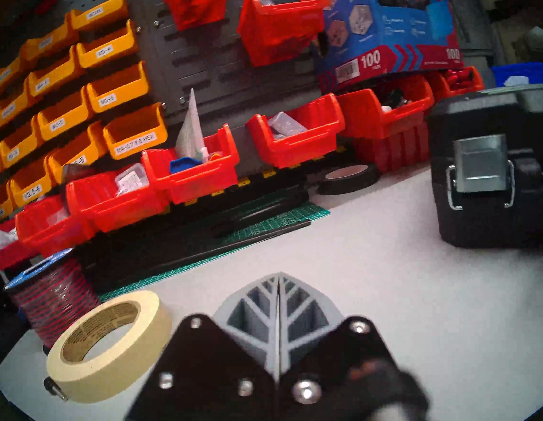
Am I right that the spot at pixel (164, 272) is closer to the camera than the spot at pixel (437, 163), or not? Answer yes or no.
no

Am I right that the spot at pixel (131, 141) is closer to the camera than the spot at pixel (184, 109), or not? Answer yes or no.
yes

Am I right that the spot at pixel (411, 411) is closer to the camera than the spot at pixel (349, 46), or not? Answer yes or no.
yes

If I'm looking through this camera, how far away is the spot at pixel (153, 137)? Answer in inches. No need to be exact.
13 inches

